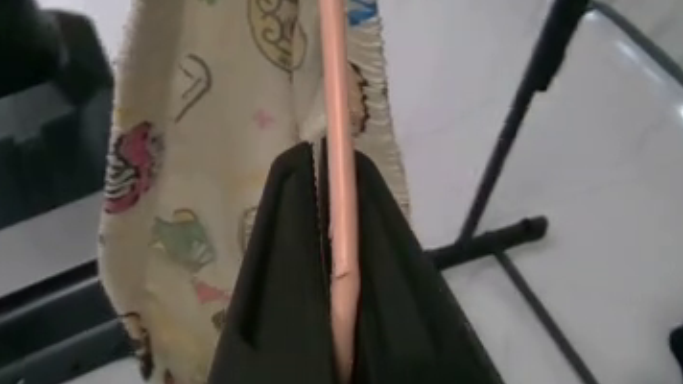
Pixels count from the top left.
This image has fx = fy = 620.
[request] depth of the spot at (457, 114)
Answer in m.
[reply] Its depth is about 1.529 m.
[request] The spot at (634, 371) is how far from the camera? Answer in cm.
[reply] Approximately 117.4 cm.
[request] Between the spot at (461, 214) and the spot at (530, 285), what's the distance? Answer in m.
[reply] I'd say 0.197 m.
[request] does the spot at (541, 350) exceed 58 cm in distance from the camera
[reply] Yep
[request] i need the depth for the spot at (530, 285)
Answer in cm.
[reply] Its depth is about 126.2 cm.
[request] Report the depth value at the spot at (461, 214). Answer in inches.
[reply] Roughly 53.1 in.
